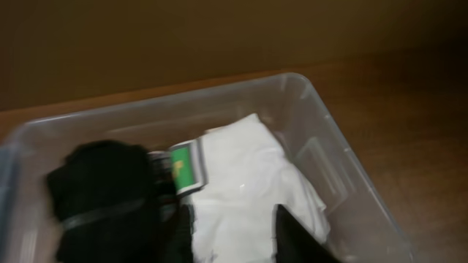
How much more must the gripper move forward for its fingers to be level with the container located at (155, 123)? 24.4 centimetres.
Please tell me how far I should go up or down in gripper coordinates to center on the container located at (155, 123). Down: 6.8 centimetres.
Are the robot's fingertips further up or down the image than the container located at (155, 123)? Down.
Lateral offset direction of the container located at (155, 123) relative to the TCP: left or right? Left.
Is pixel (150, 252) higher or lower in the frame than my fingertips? Lower.
